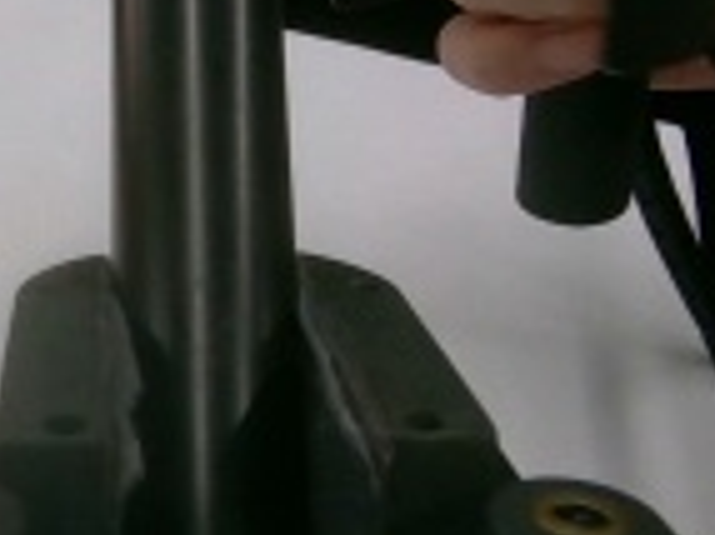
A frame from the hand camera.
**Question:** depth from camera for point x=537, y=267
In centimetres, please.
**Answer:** It's about 40.6 cm away.

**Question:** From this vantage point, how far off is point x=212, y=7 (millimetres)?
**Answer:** Roughly 87 mm from the viewpoint.

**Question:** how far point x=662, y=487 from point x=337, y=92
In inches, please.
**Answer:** Looks like 9.4 in.

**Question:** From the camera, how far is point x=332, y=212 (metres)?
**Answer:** Looks like 0.400 m.

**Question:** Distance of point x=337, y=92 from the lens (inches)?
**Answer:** Somewhere near 19.4 in.

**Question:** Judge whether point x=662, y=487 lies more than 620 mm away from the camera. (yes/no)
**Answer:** No.

